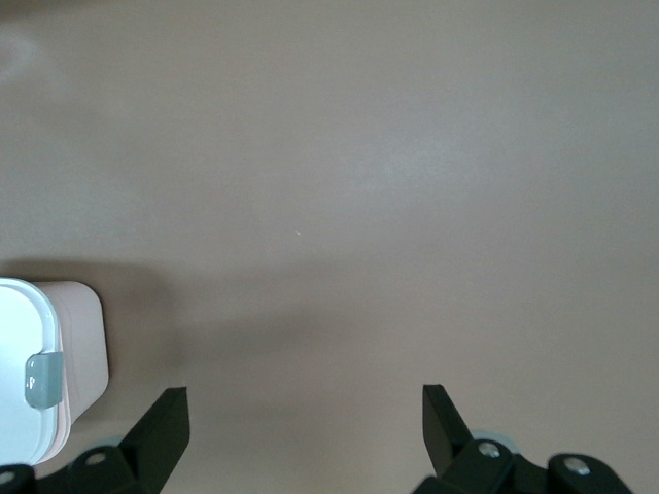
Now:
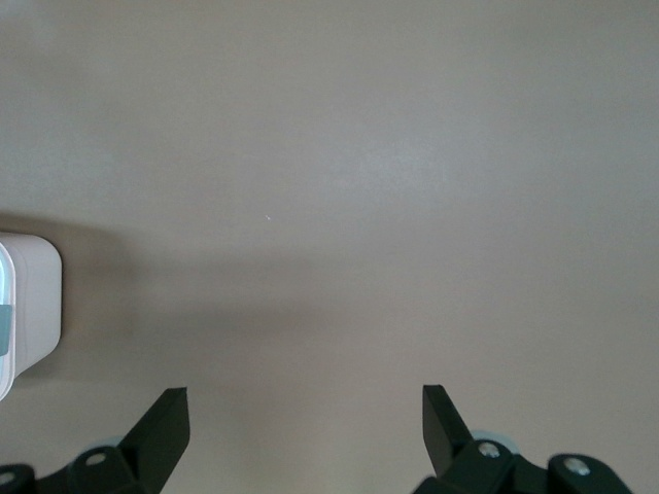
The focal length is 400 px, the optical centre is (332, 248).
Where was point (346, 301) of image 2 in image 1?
[389, 307]
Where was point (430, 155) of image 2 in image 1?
[457, 145]
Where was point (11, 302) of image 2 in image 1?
[59, 348]
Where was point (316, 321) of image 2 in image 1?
[361, 332]
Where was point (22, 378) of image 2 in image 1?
[79, 422]
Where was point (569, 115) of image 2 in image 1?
[600, 81]
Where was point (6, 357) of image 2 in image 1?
[62, 403]
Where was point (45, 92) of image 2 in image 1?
[66, 139]
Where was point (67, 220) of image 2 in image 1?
[101, 262]
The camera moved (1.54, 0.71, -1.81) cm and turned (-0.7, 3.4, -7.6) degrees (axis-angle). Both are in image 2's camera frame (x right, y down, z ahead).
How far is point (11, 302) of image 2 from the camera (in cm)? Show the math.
Match in image 1: (59, 348)
Lens distortion: small
Without the rotation = (59, 348) rotated by (0.7, -3.4, 7.6) degrees = (12, 307)
Disparity in y = 307 − 302 = 5 px, too small to triangulate
Depth ≈ 48.9 cm
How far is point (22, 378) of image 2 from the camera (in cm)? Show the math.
Match in image 1: (79, 422)
Lens distortion: small
Without the rotation = (79, 422) rotated by (0.7, -3.4, 7.6) degrees = (24, 386)
Disparity in y = 386 − 378 = 8 px, too small to triangulate
Depth ≈ 64.3 cm
